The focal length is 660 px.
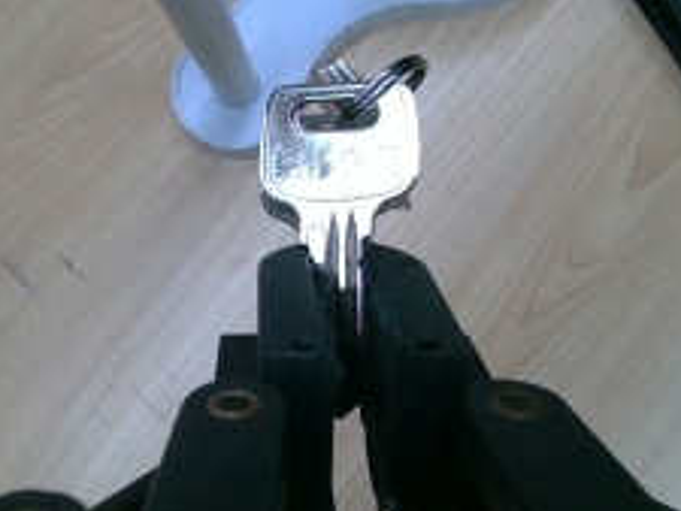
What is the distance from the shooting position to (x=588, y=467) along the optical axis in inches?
2.55

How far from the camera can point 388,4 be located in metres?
0.288

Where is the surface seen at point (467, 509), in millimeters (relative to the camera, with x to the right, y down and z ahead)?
(14, 29, 77)

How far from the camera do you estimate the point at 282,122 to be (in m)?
0.117

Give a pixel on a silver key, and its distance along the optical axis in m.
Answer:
[340,173], 0.111 m

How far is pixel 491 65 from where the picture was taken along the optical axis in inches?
11.70

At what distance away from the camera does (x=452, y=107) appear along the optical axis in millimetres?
295

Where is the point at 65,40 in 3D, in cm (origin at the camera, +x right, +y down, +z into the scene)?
(-13.1, -10.3, 30.2)

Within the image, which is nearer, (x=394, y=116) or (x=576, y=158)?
(x=394, y=116)

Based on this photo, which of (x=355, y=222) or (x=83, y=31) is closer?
(x=355, y=222)

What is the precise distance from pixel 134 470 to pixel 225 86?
17.0 centimetres

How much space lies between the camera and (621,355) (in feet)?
0.928

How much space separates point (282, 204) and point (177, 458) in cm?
5.5

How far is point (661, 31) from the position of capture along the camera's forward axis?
294mm

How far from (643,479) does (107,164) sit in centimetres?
26.5

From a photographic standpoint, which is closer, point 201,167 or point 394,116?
point 394,116

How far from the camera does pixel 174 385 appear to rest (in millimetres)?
284

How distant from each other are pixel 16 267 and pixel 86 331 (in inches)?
1.79

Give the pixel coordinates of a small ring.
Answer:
[382,80]
